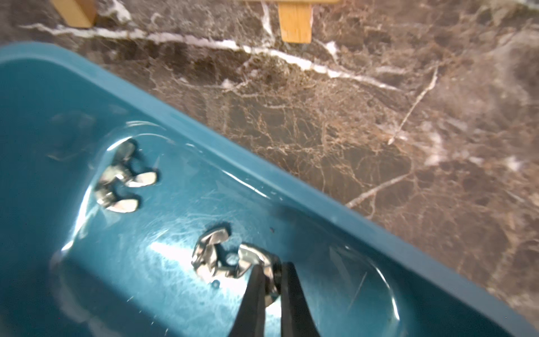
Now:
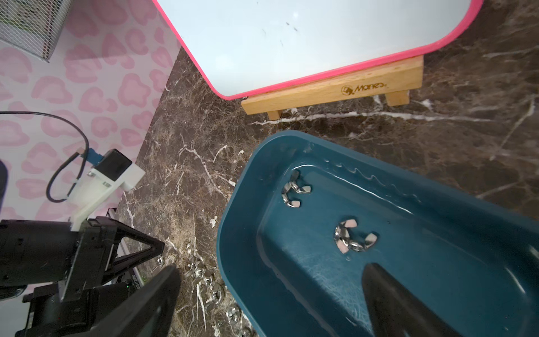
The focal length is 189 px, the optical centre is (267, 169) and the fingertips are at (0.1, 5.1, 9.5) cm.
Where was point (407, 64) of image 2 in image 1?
out of view
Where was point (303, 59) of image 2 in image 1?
out of view
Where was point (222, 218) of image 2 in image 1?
out of view
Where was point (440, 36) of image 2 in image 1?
out of view
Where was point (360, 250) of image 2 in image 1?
[232, 277]
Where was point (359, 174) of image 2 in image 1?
[225, 160]
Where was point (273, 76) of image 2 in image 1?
out of view
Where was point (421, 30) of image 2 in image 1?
out of view
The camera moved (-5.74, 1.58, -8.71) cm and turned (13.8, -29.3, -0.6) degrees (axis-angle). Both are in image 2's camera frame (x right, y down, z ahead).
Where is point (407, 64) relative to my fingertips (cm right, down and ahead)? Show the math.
In image 1: out of view, so can't triangulate
Depth by eye: about 14.7 cm
Right of the camera: about 11.0 cm
Down from the camera: about -7.6 cm
Offset = (right, down, depth) - fingertips = (11.0, -7.6, 14.7) - (0.1, 5.1, 9.5) = (10.9, -12.7, 5.2) cm
Between the fingers? no
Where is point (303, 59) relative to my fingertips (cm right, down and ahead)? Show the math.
In image 1: out of view, so can't triangulate
Depth by eye: about 19.5 cm
Right of the camera: about 3.8 cm
Down from the camera: about -10.6 cm
Offset = (right, down, depth) - fingertips = (3.8, -10.6, 19.5) - (0.1, 5.1, 9.5) = (3.7, -15.7, 10.0) cm
Between the fingers? no
